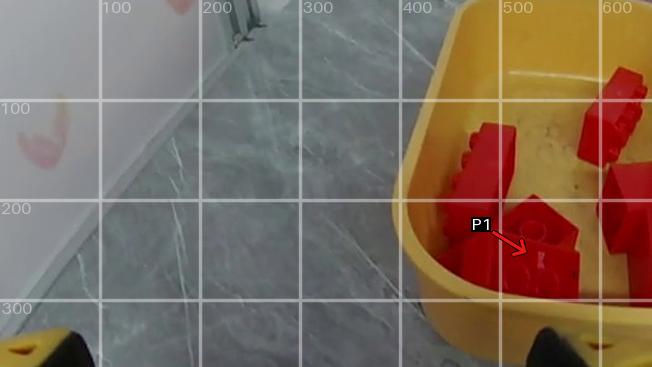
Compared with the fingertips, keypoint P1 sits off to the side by 8.0 centimeters to the right.
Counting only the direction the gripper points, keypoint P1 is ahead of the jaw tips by 7.9 centimeters.
